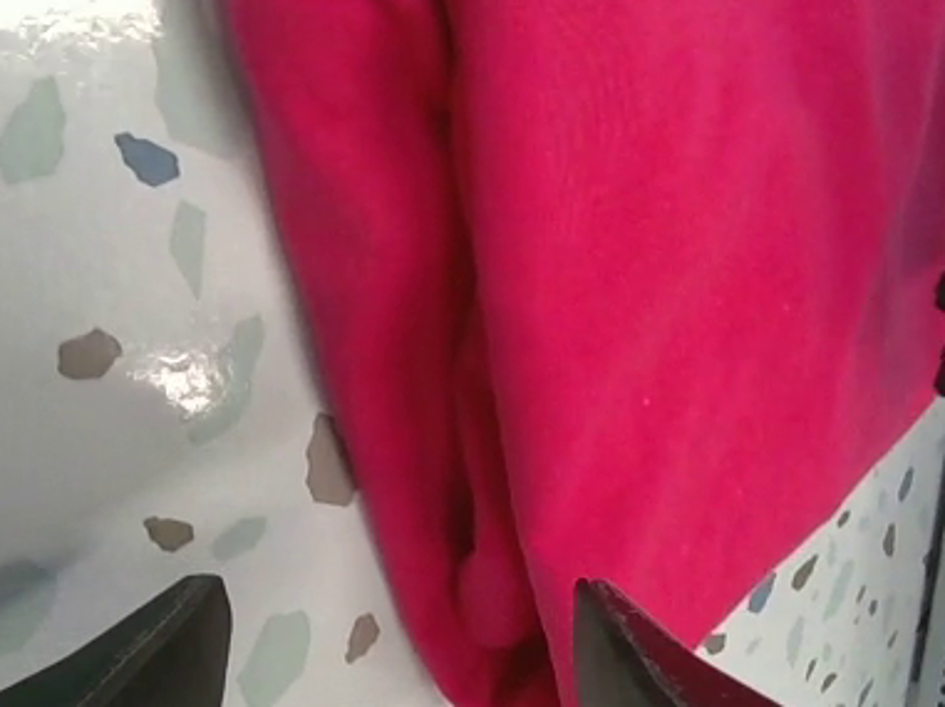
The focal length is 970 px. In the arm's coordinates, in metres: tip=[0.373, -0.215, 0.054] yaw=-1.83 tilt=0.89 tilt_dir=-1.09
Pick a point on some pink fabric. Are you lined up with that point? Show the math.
Pink fabric: at (618, 107)
Spot straight below the gripper: (243, 517)
Error right in the picture ≈ 0.050 m
Error up in the picture ≈ 0.073 m
Picture right, in the arm's axes = (cos(yaw), sin(yaw)) = (cos(-1.83), sin(-1.83)) = (-0.256, -0.967)
Picture up, in the arm's axes = (-sin(yaw), cos(yaw)) = (0.967, -0.256)
Move = error right × picture right + error up × picture up = 0.050 × (-0.256, -0.967) + 0.073 × (0.967, -0.256) = (0.058, -0.067) m
Target = tip + move = (0.373, -0.215) + (0.058, -0.067) = (0.431, -0.282) m
Distance to move = √(0.058² + (-0.067)²) = 0.089 m
Lined up (within 0.02 m)? 0.089 ≥ 0.02, so no
